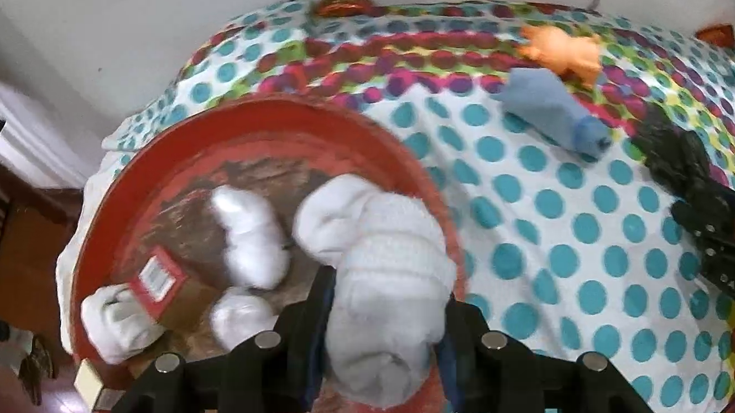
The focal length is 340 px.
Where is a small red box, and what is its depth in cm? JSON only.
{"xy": [160, 279], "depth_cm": 18.9}
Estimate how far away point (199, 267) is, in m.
0.239
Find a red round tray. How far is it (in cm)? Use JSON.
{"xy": [187, 146], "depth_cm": 28.5}
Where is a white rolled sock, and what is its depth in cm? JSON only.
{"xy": [392, 301], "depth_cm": 8.5}
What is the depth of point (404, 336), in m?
0.082
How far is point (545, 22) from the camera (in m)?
0.329
